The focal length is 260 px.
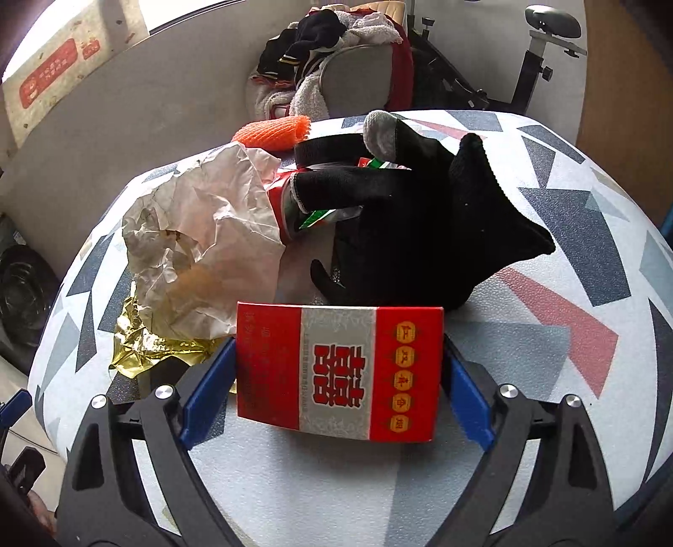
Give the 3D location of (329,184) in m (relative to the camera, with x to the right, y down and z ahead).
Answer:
(-0.004, -0.042, 0.124)

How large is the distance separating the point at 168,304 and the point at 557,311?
24.8 cm

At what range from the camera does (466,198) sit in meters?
0.110

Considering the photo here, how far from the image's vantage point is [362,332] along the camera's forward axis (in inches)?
3.71

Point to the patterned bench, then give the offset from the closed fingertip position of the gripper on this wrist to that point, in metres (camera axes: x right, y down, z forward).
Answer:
(526, 378), offset (0.102, 0.023, -0.026)

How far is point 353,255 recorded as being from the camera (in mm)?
136

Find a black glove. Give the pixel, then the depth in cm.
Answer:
(424, 236), 12.4 cm

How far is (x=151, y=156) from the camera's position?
2.781 feet

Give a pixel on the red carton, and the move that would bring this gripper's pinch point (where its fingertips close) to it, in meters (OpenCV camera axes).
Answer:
[337, 372], offset (-0.001, 0.003, -0.036)

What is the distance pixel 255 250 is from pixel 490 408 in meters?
0.131

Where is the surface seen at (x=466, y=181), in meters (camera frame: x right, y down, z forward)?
(0.060, -0.041, 0.105)

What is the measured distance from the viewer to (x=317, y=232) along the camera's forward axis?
207mm

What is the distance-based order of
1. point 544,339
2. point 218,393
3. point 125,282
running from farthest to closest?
point 125,282, point 544,339, point 218,393

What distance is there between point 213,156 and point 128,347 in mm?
150

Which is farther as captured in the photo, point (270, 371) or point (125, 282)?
point (125, 282)

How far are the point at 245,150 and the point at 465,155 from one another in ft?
0.415

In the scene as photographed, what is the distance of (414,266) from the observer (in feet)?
0.418

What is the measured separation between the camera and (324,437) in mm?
111

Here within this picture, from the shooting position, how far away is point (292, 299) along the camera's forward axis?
0.170m

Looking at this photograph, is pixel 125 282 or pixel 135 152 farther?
pixel 135 152
